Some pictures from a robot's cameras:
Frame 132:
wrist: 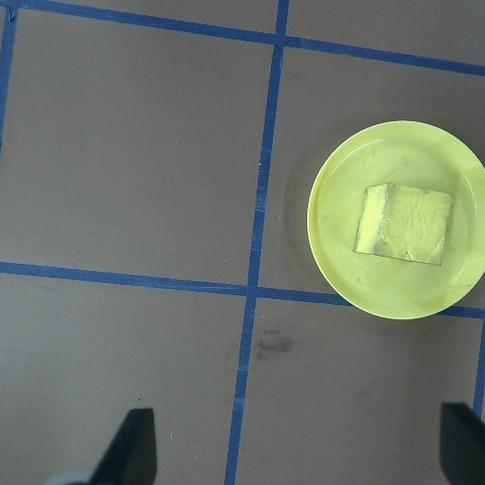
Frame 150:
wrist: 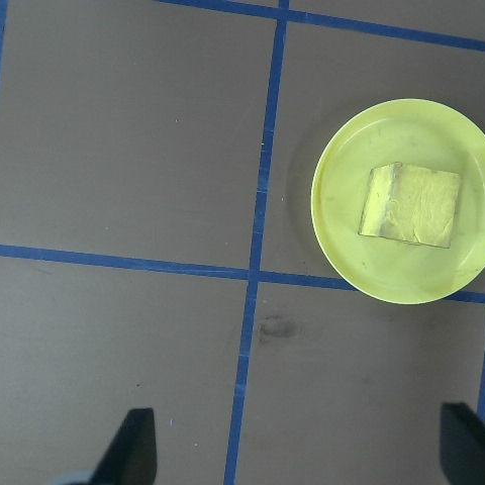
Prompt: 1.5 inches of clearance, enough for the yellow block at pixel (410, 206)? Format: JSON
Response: {"result": false}

